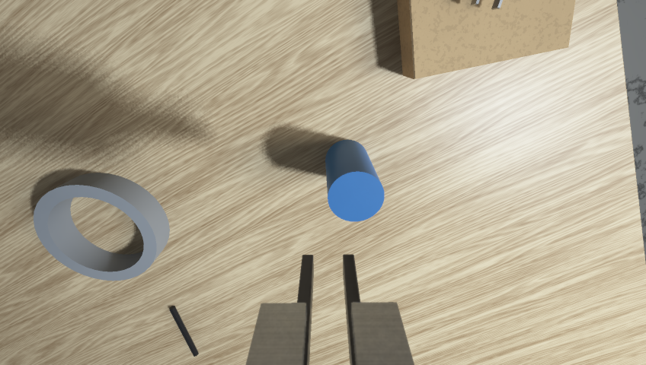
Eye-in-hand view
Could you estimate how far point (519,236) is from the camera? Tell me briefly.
Around 27.8 cm.
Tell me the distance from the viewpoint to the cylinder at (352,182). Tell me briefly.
17.7 cm or so.
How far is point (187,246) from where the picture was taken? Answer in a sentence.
The depth is 27.8 cm.
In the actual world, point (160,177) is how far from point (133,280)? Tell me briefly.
12.8 cm
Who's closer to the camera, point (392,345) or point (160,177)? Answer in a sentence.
Point (392,345) is in front.
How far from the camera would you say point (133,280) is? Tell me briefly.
29.5 cm.
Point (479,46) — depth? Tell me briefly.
About 18.1 cm.
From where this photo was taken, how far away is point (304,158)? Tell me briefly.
24.1 cm, roughly.
